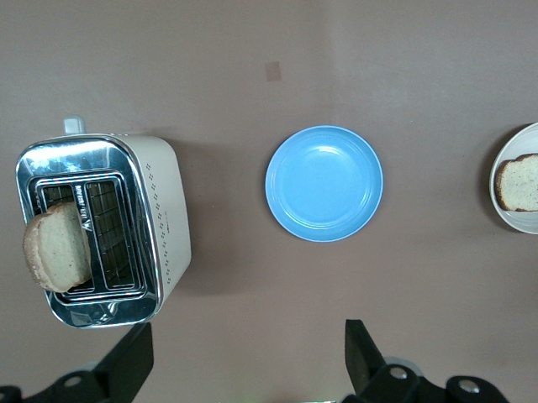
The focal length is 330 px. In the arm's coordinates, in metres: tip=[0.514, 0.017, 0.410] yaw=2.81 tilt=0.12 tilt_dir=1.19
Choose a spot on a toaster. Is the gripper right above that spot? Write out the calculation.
Toaster: at (122, 178)
Spot straight below the gripper: (266, 193)
Gap right in the image ~ -0.167 m
Gap up in the image ~ 0.048 m
Image right, in the arm's axes = (cos(yaw), sin(yaw)) = (cos(2.81), sin(2.81)) = (-0.946, 0.326)
Image up, in the arm's axes = (-sin(yaw), cos(yaw)) = (-0.326, -0.946)
Move = gap right * image right + gap up * image up = -0.167 * (-0.946, 0.326) + 0.048 * (-0.326, -0.946) = (0.142, -0.100) m
Target = tip + move = (0.514, 0.017) + (0.142, -0.100) = (0.656, -0.083) m
Distance to move = sqrt(0.142**2 + (-0.100)**2) = 0.174 m
Lined up (within 0.02 m)? 0.174 >= 0.02, so no
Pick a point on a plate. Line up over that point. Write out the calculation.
Plate: at (324, 178)
Spot straight below the gripper: (266, 193)
Gap right in the image ~ 0.098 m
Gap up in the image ~ 0.022 m
Image right, in the arm's axes = (cos(yaw), sin(yaw)) = (cos(2.81), sin(2.81)) = (-0.946, 0.326)
Image up, in the arm's axes = (-sin(yaw), cos(yaw)) = (-0.326, -0.946)
Move = gap right * image right + gap up * image up = 0.098 * (-0.946, 0.326) + 0.022 * (-0.326, -0.946) = (-0.100, 0.011) m
Target = tip + move = (0.514, 0.017) + (-0.100, 0.011) = (0.414, 0.028) m
Distance to move = sqrt((-0.100)**2 + 0.011**2) = 0.101 m
Already lined up (within 0.02 m)? 0.101 >= 0.02, so no
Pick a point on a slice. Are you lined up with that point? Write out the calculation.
Slice: at (55, 245)
Spot straight below the gripper: (266, 193)
Gap right in the image ~ -0.244 m
Gap up in the image ~ -0.026 m
Image right, in the arm's axes = (cos(yaw), sin(yaw)) = (cos(2.81), sin(2.81)) = (-0.946, 0.326)
Image up, in the arm's axes = (-sin(yaw), cos(yaw)) = (-0.326, -0.946)
Move = gap right * image right + gap up * image up = -0.244 * (-0.946, 0.326) + (-0.026) * (-0.326, -0.946) = (0.239, -0.055) m
Target = tip + move = (0.514, 0.017) + (0.239, -0.055) = (0.753, -0.038) m
Distance to move = sqrt(0.239**2 + (-0.055)**2) = 0.245 m
Lined up (within 0.02 m)? 0.245 >= 0.02, so no
